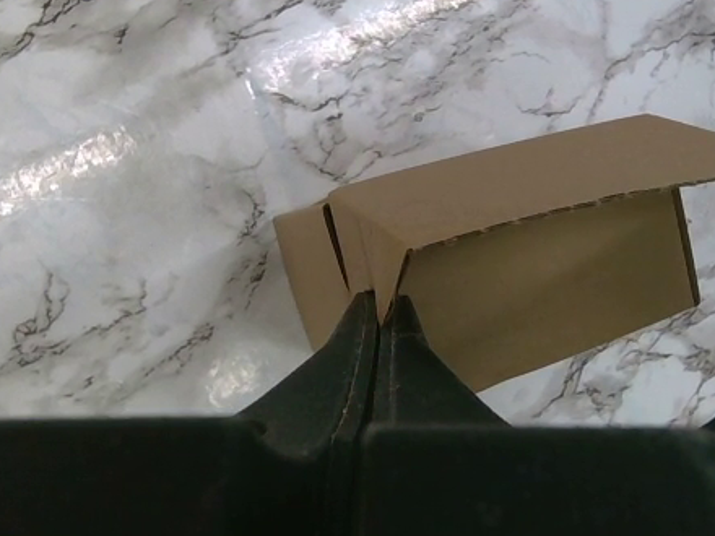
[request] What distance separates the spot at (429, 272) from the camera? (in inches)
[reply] Approx. 6.7 inches
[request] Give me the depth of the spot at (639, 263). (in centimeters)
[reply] Approx. 18.5 centimeters
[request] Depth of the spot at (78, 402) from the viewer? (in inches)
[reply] Approx. 9.9 inches
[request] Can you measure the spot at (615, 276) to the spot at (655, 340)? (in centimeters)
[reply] Approx. 16.0 centimeters
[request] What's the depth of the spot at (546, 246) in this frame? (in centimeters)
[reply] Approx. 17.8 centimeters
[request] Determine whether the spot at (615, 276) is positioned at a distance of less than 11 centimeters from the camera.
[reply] No
